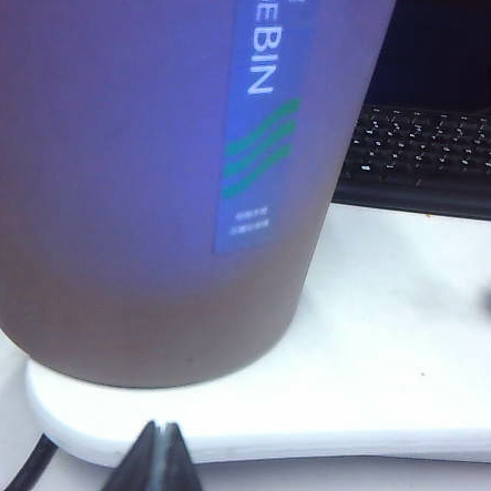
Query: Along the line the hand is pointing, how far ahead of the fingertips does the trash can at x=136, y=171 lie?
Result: 0.082 m.
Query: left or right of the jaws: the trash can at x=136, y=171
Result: Left.
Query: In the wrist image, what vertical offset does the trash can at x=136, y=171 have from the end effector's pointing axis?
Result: Up: 0.018 m.
